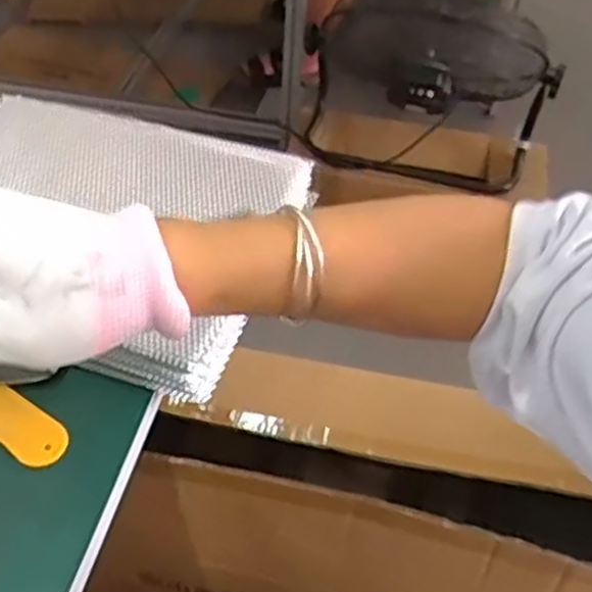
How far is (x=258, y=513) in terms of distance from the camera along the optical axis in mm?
613

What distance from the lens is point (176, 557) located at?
2.190 feet

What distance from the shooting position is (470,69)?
152.6 cm

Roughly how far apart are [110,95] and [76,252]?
1.76m

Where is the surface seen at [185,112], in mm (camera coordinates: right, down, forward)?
(-275, -453, 1843)

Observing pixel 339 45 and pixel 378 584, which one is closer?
pixel 378 584

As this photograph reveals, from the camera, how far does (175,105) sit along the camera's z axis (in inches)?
72.47

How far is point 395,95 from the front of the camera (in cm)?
156.1

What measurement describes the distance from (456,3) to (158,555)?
1.14 meters

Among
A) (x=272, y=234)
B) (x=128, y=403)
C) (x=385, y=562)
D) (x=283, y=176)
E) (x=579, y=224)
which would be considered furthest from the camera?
(x=283, y=176)

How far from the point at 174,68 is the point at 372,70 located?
30.04 inches

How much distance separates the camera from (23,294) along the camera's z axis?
256mm

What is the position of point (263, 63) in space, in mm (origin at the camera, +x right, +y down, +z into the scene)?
(-93, -655, 2117)

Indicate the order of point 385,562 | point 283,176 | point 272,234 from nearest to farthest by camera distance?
point 272,234 → point 385,562 → point 283,176

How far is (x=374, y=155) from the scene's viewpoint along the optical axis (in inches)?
69.79

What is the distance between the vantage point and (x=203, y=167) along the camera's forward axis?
0.72 m

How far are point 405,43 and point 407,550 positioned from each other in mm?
1100

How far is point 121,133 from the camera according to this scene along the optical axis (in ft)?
2.39

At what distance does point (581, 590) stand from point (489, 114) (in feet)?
5.58

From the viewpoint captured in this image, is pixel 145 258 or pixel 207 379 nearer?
pixel 145 258

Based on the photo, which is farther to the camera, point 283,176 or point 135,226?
point 283,176

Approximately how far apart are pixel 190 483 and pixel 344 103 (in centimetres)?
132.8

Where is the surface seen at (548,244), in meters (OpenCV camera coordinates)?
(0.114, -0.024, 0.353)
